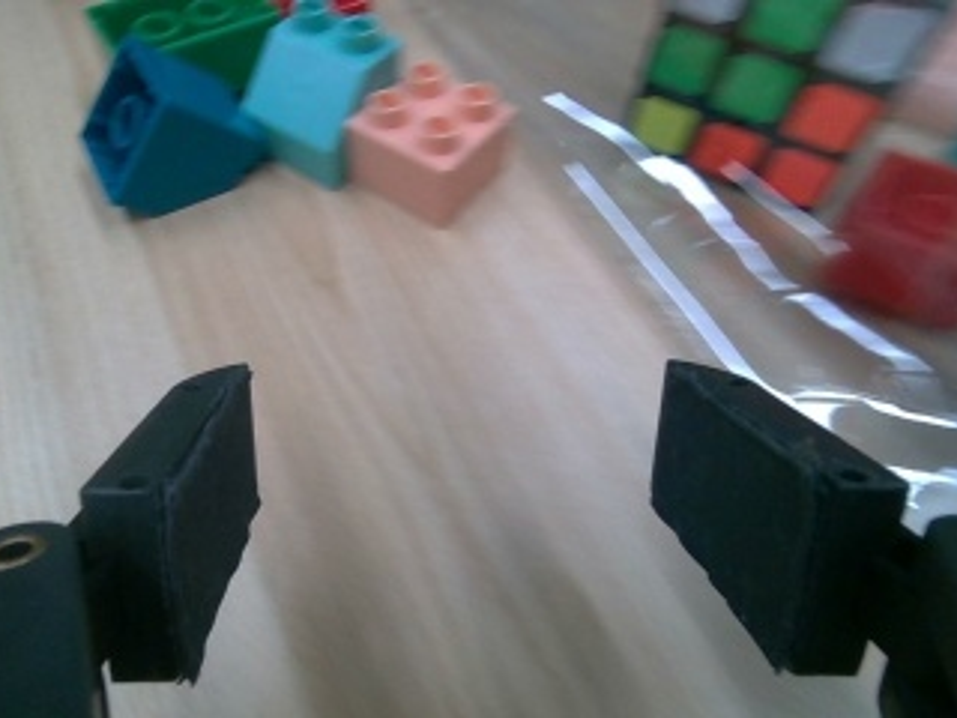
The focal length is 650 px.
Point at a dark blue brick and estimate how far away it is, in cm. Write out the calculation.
Position in the image: (162, 136)
Endpoints: (95, 105), (242, 178)
Size in the image = sqrt((242 - 95)**2 + (178 - 105)**2) = 164 px
True size ~ 4.3 cm
Distance = focal length * true size / size in the image = 650 * 4.3 / 164 = 17.0 cm
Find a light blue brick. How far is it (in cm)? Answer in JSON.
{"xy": [321, 82], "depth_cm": 16.6}
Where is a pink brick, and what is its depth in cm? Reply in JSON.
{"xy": [435, 136], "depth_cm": 15.5}
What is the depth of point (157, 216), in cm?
17.2
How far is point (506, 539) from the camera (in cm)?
12.6
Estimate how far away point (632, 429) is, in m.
0.14
